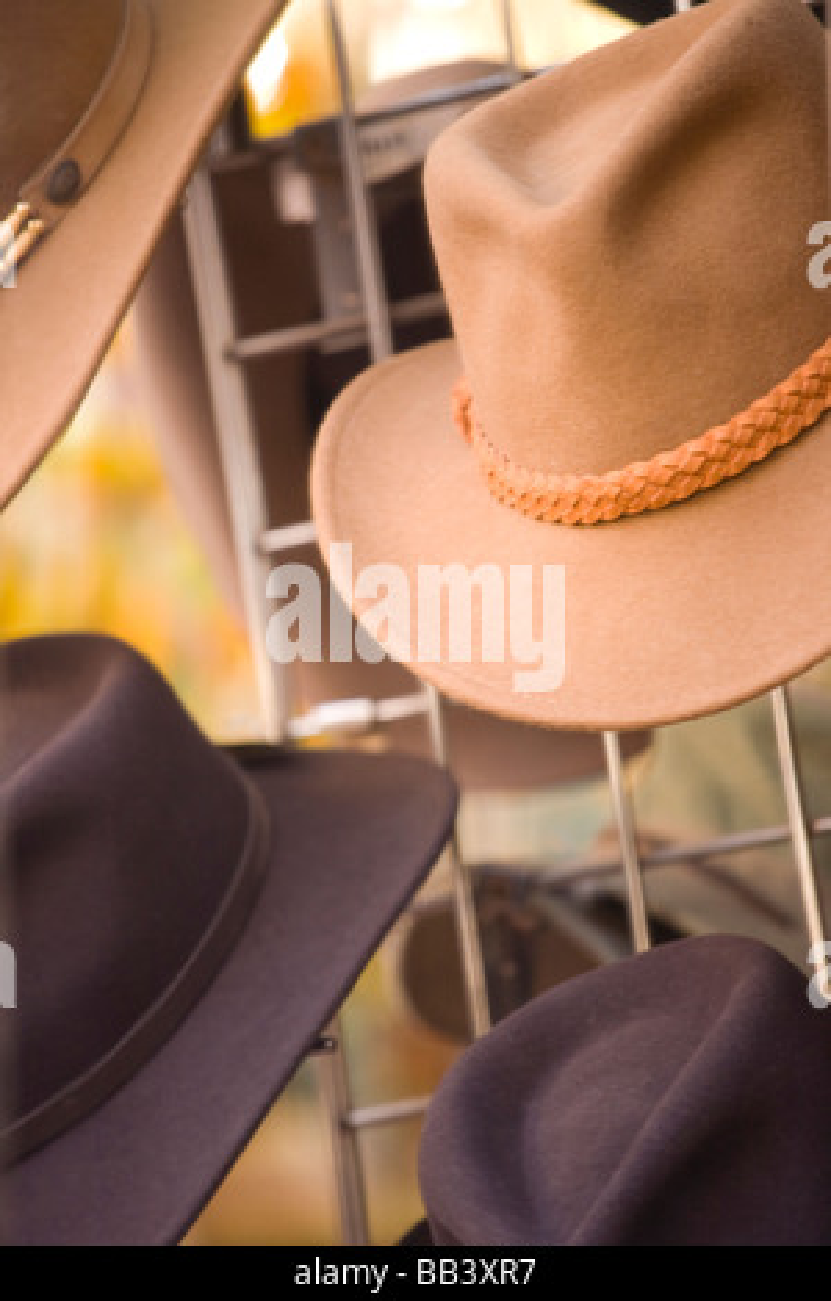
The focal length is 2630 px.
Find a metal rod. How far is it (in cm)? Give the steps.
Position in the image: (234, 438)
Edge pixels: (200, 173), (278, 743)
Apparent size = √((278 − 200)² + (743 − 173)²) = 575 px
True size ≈ 27.2 cm
Depth = focal length × true size ÷ apparent size = 2630 × 27.2 ÷ 575 = 124.4 cm
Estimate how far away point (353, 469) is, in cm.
109.5
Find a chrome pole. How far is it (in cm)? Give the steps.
Position in the image: (463, 895)
Edge pixels: (430, 687), (483, 1033)
Apparent size = √((483 − 430)² + (1033 − 687)²) = 350 px
True size ≈ 15.9 cm
Depth = focal length × true size ÷ apparent size = 2630 × 15.9 ÷ 350 = 119.5 cm
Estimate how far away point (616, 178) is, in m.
0.963
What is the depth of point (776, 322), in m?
0.975
